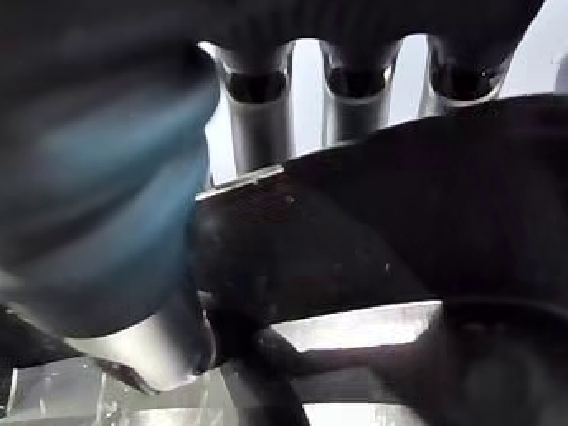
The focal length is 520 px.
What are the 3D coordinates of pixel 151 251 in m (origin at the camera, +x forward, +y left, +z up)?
(0.081, 0.020, -0.006)

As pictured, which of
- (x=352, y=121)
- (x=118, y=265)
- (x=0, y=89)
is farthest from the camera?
(x=352, y=121)

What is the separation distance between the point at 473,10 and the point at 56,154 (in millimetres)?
63

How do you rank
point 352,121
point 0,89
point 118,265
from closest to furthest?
point 0,89
point 118,265
point 352,121

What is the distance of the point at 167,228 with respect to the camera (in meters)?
0.082

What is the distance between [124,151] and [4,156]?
0.013 metres

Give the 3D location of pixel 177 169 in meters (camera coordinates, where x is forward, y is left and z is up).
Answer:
(0.077, 0.015, 0.006)

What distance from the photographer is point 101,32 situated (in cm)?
5.6

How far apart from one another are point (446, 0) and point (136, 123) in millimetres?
49

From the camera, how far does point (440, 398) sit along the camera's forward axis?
123 mm

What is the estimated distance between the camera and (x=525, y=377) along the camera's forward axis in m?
0.120

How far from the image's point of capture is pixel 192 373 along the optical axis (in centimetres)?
11.2

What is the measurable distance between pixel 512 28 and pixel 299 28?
0.035m

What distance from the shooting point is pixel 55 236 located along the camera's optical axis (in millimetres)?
69

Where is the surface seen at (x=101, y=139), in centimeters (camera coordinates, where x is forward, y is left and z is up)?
(6.4, 2.1, 0.8)

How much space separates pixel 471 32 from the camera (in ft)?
0.295

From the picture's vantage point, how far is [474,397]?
0.398 feet

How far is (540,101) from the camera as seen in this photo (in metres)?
0.100

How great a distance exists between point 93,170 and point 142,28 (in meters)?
0.017

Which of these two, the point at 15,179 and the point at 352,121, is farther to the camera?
the point at 352,121

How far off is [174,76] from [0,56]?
0.067 feet

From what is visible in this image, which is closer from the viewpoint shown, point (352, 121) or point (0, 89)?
point (0, 89)
